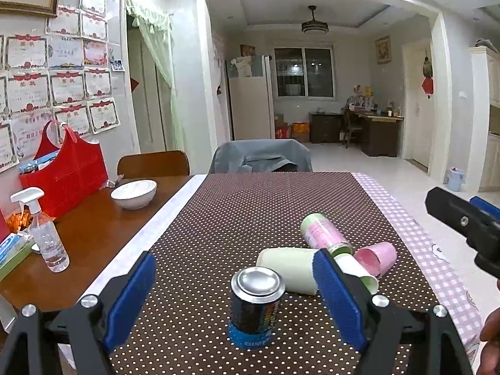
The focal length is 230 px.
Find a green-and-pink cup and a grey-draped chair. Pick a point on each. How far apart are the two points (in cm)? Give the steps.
Green-and-pink cup: pixel (323, 232), depth ~ 42.0 cm
Grey-draped chair: pixel (262, 156), depth ~ 117.4 cm
Difference across the image ~ 25.7 cm
Depth difference = 117.4 - 42.0 = 75.4 cm
Straight-line distance = sqrt(difference across the image**2 + depth difference**2) = sqrt(25.7**2 + 75.4**2) = 79.7 cm
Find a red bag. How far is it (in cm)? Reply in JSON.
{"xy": [70, 173], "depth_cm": 78.0}
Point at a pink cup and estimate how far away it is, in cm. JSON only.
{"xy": [378, 256], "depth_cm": 33.5}
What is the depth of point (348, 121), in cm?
406.0
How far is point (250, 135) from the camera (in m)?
4.01
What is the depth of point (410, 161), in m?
3.20
